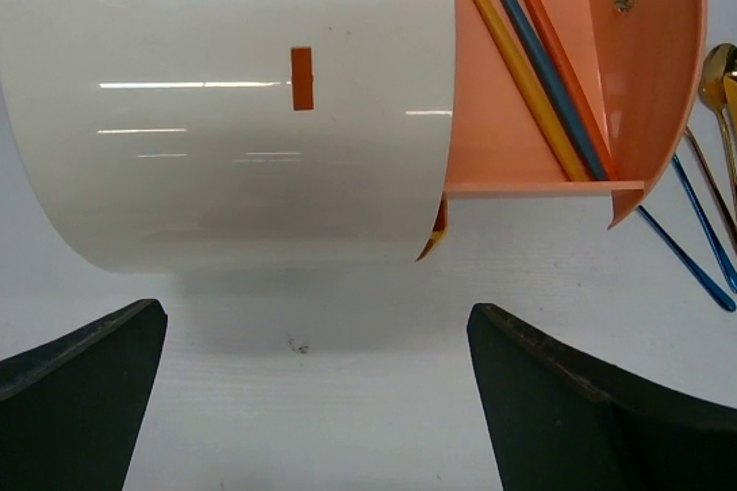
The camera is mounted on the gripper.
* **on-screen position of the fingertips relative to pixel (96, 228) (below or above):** below
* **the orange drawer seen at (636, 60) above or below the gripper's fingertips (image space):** above
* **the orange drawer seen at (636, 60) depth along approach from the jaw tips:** 14 cm
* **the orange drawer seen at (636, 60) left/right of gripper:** right
